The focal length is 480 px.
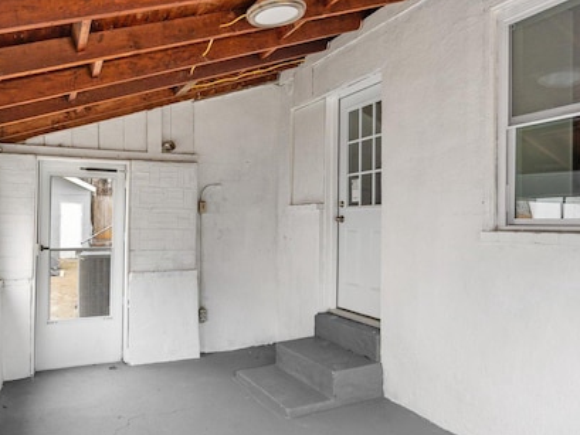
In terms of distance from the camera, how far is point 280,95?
5.27 m

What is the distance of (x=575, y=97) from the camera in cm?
256

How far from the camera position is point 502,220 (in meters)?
2.85

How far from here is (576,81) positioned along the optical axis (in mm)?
2554

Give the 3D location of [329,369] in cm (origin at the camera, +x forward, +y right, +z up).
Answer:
(356, 29, -113)

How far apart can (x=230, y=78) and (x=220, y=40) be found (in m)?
1.29

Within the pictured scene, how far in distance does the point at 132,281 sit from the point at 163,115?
169 centimetres

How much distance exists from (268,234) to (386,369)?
2143mm

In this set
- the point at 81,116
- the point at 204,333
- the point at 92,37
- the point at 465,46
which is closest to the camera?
the point at 92,37

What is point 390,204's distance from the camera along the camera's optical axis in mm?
3601

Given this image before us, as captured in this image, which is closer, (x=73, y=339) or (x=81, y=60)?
(x=81, y=60)

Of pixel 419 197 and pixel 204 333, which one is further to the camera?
pixel 204 333

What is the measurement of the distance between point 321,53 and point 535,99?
2.21 metres

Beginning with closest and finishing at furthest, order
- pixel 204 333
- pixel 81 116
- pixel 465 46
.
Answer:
1. pixel 465 46
2. pixel 81 116
3. pixel 204 333

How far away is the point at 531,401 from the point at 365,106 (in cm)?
264

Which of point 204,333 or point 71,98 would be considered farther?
point 204,333

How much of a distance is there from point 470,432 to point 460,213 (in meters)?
1.35

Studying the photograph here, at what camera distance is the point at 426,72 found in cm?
330

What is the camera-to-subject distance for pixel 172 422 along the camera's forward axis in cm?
326

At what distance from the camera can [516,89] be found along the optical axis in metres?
2.85

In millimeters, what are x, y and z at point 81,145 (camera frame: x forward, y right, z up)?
(4403, -1980, 685)

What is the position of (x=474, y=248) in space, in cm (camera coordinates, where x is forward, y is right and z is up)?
(294, 111, -19)

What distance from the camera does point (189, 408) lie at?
11.5ft
